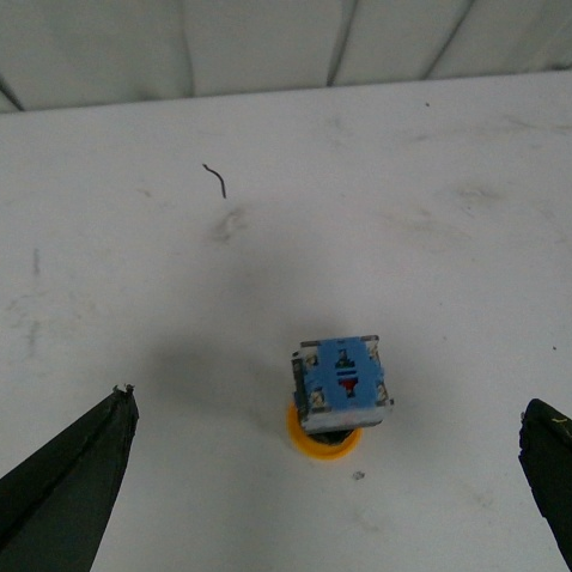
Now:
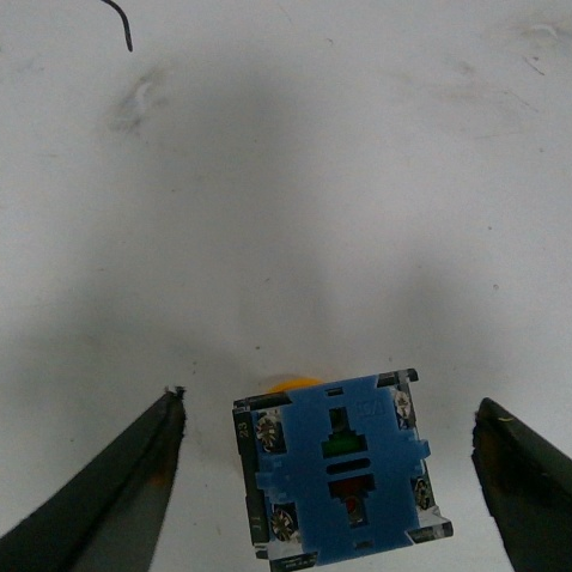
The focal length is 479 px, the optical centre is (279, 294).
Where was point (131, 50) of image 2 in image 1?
[225, 198]
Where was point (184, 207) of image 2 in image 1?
[254, 285]
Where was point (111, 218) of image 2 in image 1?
[211, 289]
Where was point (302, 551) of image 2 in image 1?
[325, 405]
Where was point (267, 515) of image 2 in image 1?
[307, 396]
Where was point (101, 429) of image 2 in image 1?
[200, 408]
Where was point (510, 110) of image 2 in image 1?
[453, 237]
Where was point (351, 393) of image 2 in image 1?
[348, 343]
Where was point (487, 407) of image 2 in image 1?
on the gripper
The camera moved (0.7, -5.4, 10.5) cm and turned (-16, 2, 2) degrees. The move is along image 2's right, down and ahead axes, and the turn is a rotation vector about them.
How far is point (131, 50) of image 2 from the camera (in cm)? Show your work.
Match in image 1: (225, 198)
Lens distortion: small
With the camera's turn undone = (225, 198) rotated by (16, -2, -2) degrees = (195, 48)
Shift in x = 195 - 131 = 64 px
Pixels from centre = 195 - 279 = -84 px
Depth = (focal length * move right - pixels from centre * move ahead) / shift = (479 * 0.7 - (-84) * 10.5) / 64 = (335.3 - (-882)) / 64 = 1217.3 / 64 = 19.0 cm
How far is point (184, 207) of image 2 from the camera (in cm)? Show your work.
Match in image 1: (254, 285)
Lens distortion: small
With the camera's turn undone = (254, 285) rotated by (16, -2, -2) degrees = (233, 148)
Shift in y = 148 - 207 = -59 px
Pixels from centre = 148 - 294 = -146 px
Depth = (focal length * move down - pixels from centre * move ahead) / shift = (479 * (-5.4) - (-146) * 10.5) / (-59) = (-2586.6 - (-1533)) / (-59) = -1053.6 / (-59) = 17.9 cm
